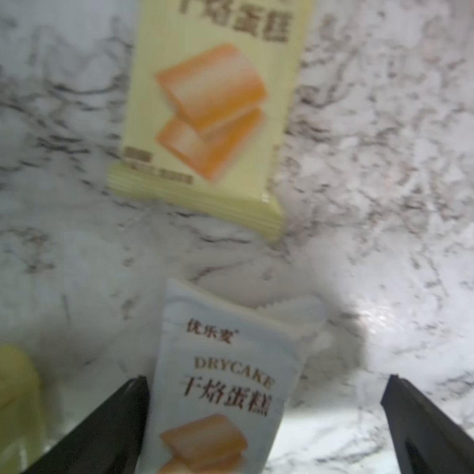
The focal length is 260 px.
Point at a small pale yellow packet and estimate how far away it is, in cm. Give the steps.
Position in the image: (216, 61)
Edges: (128, 97), (286, 119)
Size in the image = sqrt((286 - 128)**2 + (119 - 97)**2) = 160 px
True size ~ 4.2 cm
Depth = focal length * true size / size in the image = 260 * 4.2 / 160 = 6.8 cm
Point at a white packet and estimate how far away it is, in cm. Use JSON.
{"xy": [232, 349], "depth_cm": 8.9}
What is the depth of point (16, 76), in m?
0.077
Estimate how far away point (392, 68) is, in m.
0.088
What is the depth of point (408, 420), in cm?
7.7
